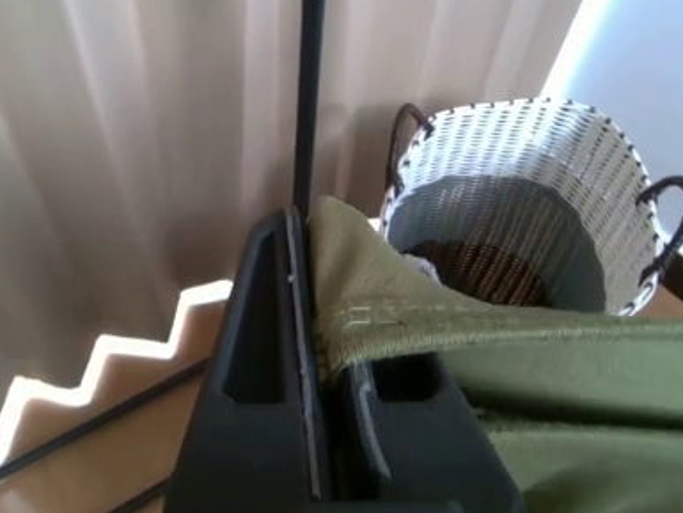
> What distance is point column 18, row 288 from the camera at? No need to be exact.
76 cm
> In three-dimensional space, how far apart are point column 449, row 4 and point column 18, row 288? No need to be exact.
80 cm
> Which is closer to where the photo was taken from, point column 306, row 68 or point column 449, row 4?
Point column 306, row 68
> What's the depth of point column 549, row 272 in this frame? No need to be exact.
106 cm
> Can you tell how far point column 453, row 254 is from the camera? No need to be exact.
114 cm
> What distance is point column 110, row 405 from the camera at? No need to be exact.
100 cm
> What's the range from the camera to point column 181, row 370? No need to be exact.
107 cm
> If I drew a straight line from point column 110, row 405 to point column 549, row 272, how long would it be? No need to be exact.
81 cm
